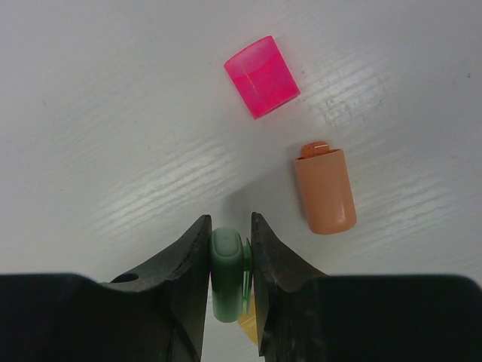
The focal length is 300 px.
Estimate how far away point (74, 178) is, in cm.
17.8
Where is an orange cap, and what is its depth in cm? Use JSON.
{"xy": [321, 173], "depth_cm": 14.2}
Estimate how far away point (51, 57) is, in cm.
16.7
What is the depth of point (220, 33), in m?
0.153
